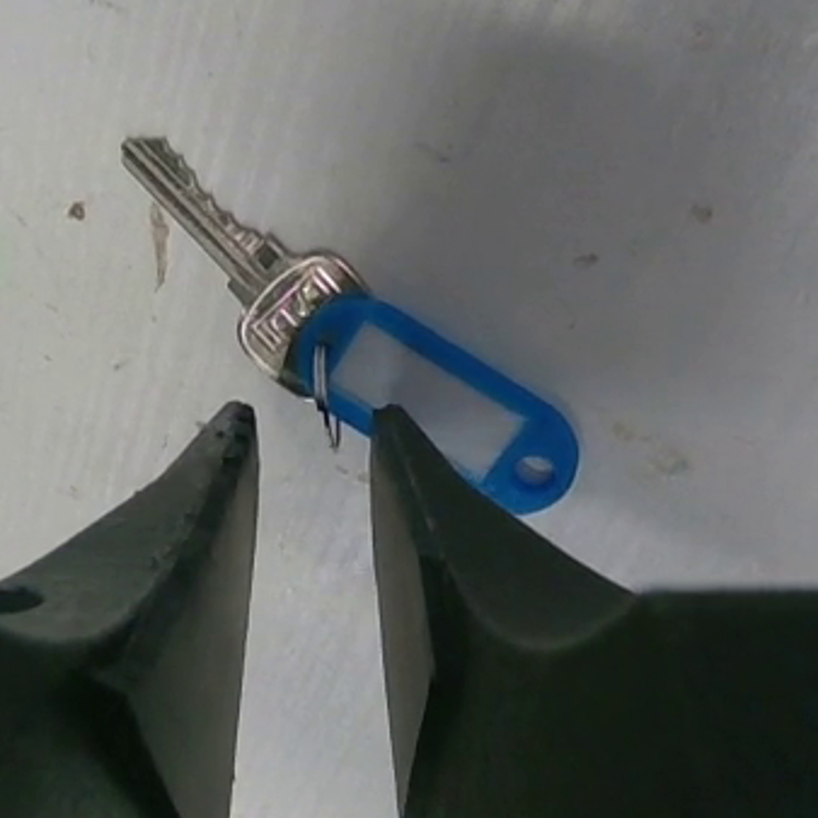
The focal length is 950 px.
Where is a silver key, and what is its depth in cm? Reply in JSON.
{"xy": [279, 286], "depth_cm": 15.4}
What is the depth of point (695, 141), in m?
0.124
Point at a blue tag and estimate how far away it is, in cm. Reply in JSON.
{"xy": [494, 427], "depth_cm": 15.0}
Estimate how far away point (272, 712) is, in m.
0.195
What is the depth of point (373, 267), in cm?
14.8
